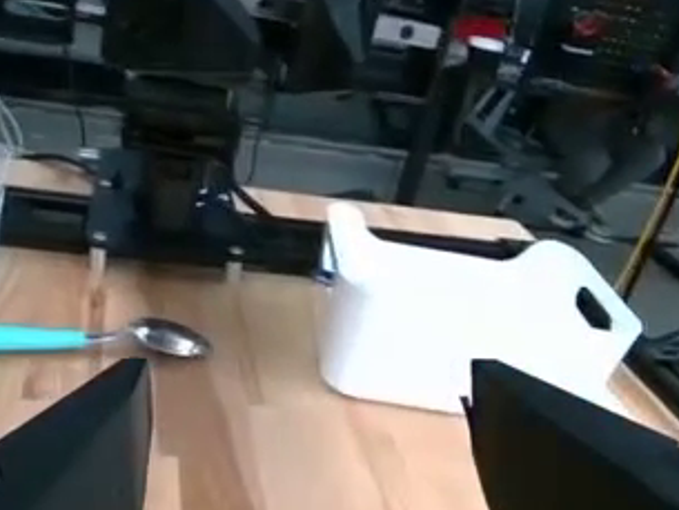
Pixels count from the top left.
the spot at [136, 381] vs the spot at [143, 303], which is further away
A: the spot at [143, 303]
B: the spot at [136, 381]
A
How far back is the spot at [85, 219] relative to the spot at [192, 67], as seen by the camera?
A: 34 cm
B: 20 cm
A
how far the spot at [651, 352] from the spot at [203, 21]
A: 25 cm
B: 48 cm
B
